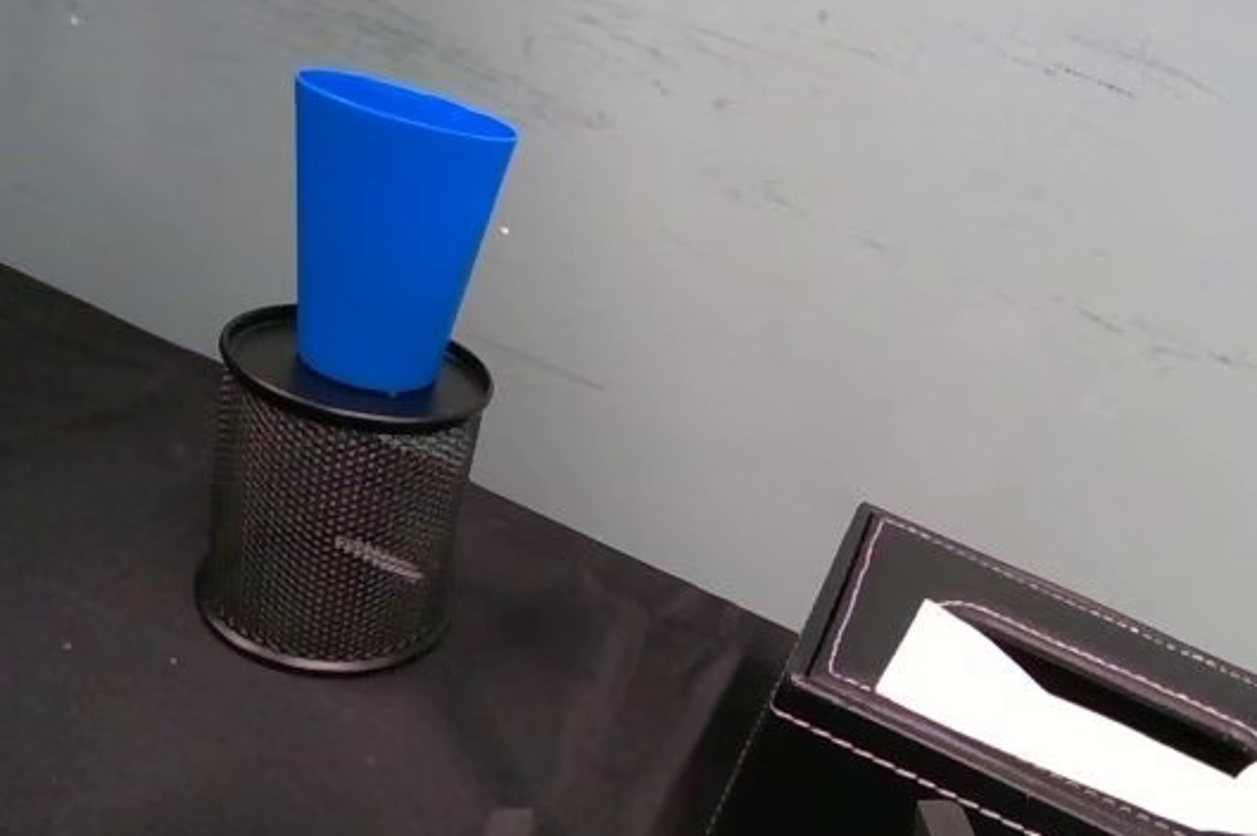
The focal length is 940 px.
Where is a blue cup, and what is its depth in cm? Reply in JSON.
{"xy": [400, 165], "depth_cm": 24.6}
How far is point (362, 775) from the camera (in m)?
0.28
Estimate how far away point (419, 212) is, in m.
0.25
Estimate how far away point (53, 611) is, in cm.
29.7
